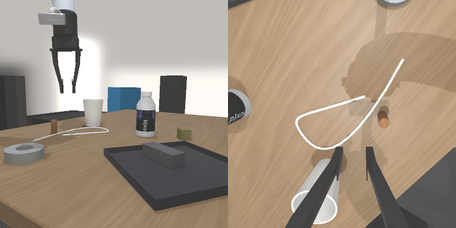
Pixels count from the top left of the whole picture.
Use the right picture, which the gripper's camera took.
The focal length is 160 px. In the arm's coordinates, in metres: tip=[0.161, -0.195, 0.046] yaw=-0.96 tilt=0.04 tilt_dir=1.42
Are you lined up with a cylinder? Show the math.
Cylinder: pixel (383, 119)
Where the gripper would land: (359, 114)
Error right in the image ~ 0.040 m
Error up in the image ~ 0.007 m (as if seen from straight overhead; perspective puts the point's pixel below the landing spot)
Image right, in the arm's axes = (cos(yaw), sin(yaw)) = (cos(-0.96), sin(-0.96)) = (0.574, -0.819)
Image up, in the arm's axes = (-sin(yaw), cos(yaw)) = (0.819, 0.574)
Move = error right * image right + error up * image up = 0.040 * (0.574, -0.819) + 0.007 * (0.819, 0.574) = (0.029, -0.029) m
New position = tip + move = (0.161, -0.195) + (0.029, -0.029) = (0.190, -0.224) m
Length of the move = sqrt(0.029**2 + (-0.029)**2) = 0.041 m
Lined up (within 0.02 m)? 0.041 >= 0.02, so no
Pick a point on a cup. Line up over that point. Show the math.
Cup: pixel (327, 204)
Where the gripper would land: (359, 114)
Error right in the image ~ -0.054 m
Error up in the image ~ -0.151 m
Image right, in the arm's axes = (cos(yaw), sin(yaw)) = (cos(-0.96), sin(-0.96)) = (0.574, -0.819)
Image up, in the arm's axes = (-sin(yaw), cos(yaw)) = (0.819, 0.574)
Move = error right * image right + error up * image up = -0.054 * (0.574, -0.819) + (-0.151) * (0.819, 0.574) = (-0.155, -0.042) m
New position = tip + move = (0.161, -0.195) + (-0.155, -0.042) = (0.006, -0.237) m
Length of the move = sqrt((-0.155)**2 + (-0.042)**2) = 0.161 m
Lined up before the move (within 0.02 m)? 0.161 >= 0.02, so no
